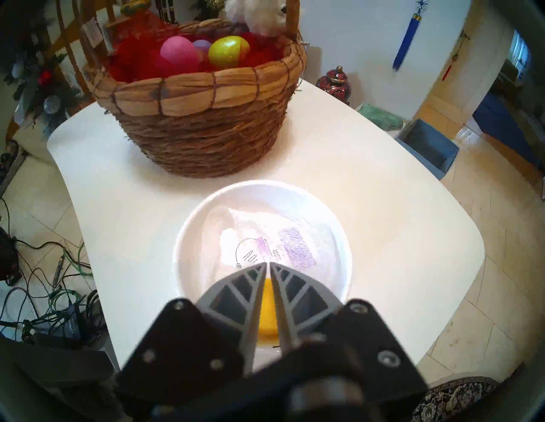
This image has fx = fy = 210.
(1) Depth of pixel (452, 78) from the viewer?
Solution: 157.4 cm.
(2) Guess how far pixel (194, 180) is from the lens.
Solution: 25.5 cm.
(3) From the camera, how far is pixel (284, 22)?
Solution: 21.2 cm.
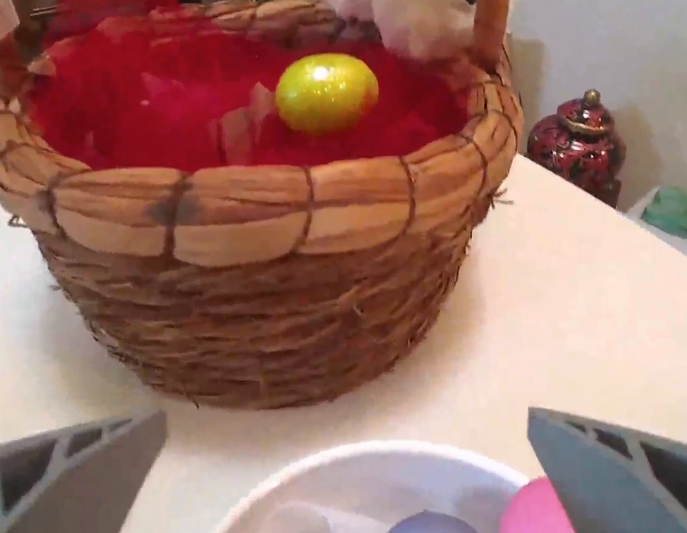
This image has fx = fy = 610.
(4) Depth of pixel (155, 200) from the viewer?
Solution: 18.6 cm.
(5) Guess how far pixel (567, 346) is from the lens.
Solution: 31.6 cm.
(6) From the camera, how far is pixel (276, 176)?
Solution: 19.2 cm.
